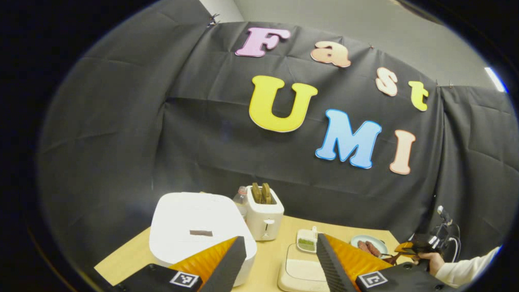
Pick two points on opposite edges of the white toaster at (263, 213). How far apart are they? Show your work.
Physical size ~ 13.3 cm
Edges: (247, 213), (283, 213)
Apparent size = 283 - 247 = 36 px
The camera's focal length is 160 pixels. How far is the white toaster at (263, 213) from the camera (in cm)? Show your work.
Depth = focal length * physical size / apparent size = 160 * 13.3 / 36 = 59.1 cm
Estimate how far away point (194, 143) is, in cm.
75.0
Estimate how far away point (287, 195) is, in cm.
82.3
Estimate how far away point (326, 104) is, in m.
0.725
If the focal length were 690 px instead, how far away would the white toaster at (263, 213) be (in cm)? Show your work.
Depth = focal length * physical size / apparent size = 690 * 13.3 / 36 = 254.9 cm
